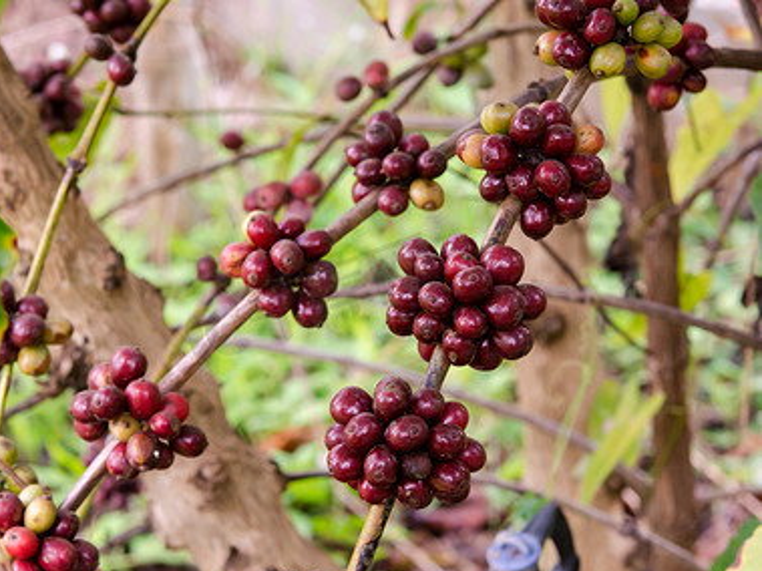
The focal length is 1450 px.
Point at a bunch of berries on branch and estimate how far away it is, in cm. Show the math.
Location: (403, 445)
Endpoints: (332, 425), (479, 469)
Apparent span = √((479 - 332)² + (469 - 425)²) = 153 px
Real span ≈ 4.9 cm
Depth = focal length × real span / apparent span = 1450 × 4.9 / 153 = 46.4 cm
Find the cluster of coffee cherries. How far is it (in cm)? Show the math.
Location: (463, 302)
Endpoints: (397, 280), (533, 318)
Apparent span = √((533 - 397)² + (318 - 280)²) = 141 px
Real span ≈ 4.6 cm
Depth = focal length × real span / apparent span = 1450 × 4.6 / 141 = 47.3 cm
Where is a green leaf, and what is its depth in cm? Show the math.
Location: (620, 439)
Endpoints: (584, 501), (656, 395)
Apparent span = √((656 - 584)² + (501 - 395)²) = 128 px
Real span ≈ 6.5 cm
Depth = focal length × real span / apparent span = 1450 × 6.5 / 128 = 73.6 cm
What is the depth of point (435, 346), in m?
0.480
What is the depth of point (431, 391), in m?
0.467
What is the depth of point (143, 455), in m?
0.510
